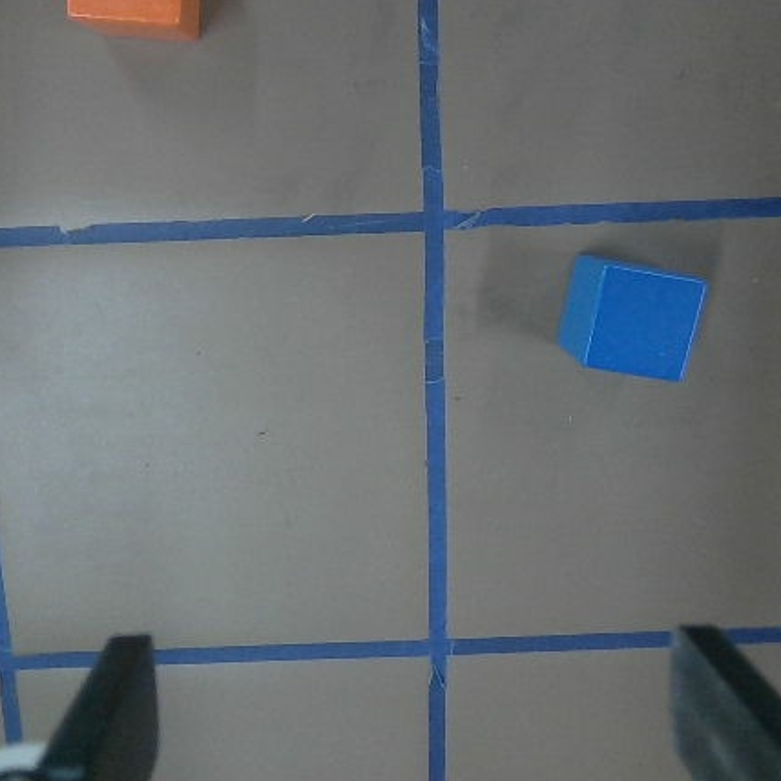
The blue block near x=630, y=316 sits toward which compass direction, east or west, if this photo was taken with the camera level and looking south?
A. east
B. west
B
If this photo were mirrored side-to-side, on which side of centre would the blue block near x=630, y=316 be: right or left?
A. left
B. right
A
